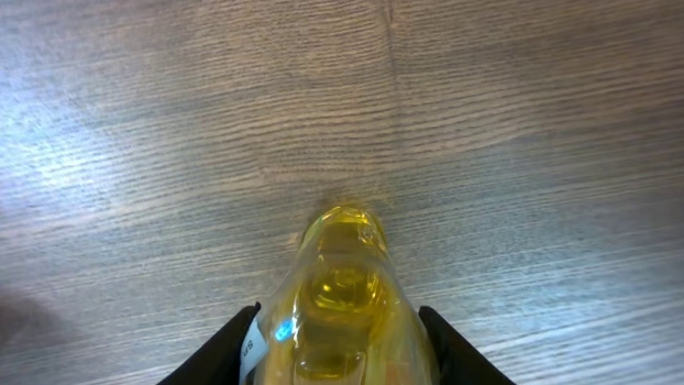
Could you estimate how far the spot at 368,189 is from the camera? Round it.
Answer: Around 8in.
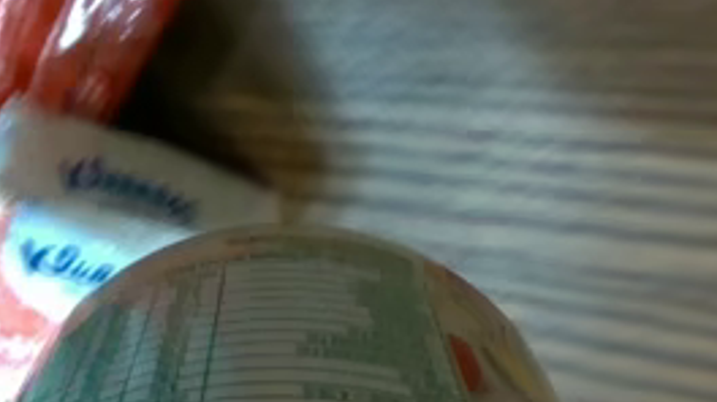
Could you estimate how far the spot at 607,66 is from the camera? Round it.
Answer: Around 5in.
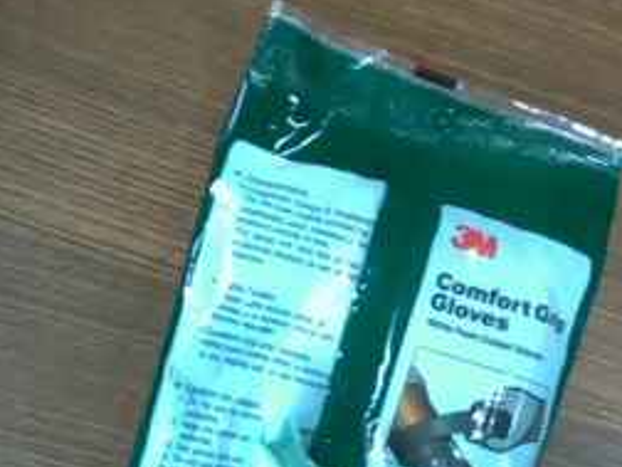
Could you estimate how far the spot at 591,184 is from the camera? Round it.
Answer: Around 11in.
